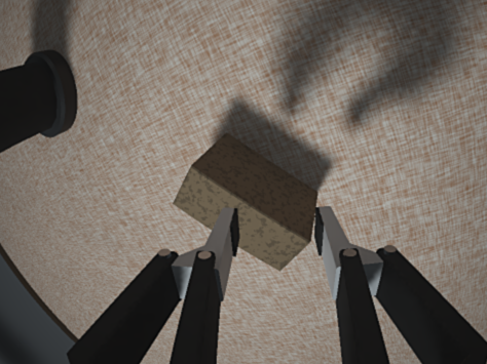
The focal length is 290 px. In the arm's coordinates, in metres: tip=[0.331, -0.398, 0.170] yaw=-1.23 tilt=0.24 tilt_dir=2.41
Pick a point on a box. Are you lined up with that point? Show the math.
Box: at (256, 197)
Spot straight below the gripper: (297, 160)
Offset right in the picture: about -0.017 m
Offset up in the picture: about -0.003 m
Picture right, in the arm's axes = (cos(yaw), sin(yaw)) = (cos(-1.23), sin(-1.23)) = (0.334, -0.942)
Picture up, in the arm's axes = (-sin(yaw), cos(yaw)) = (0.942, 0.334)
Move = offset right * picture right + offset up * picture up = -0.017 * (0.334, -0.942) + (-0.003) * (0.942, 0.334) = (-0.009, 0.015) m
New position = tip + move = (0.331, -0.398) + (-0.009, 0.015) = (0.322, -0.383) m
Distance to move = sqrt((-0.009)^2 + 0.015^2) = 0.017 m
Lined up (within 0.02 m)? 0.017 < 0.02, so yes
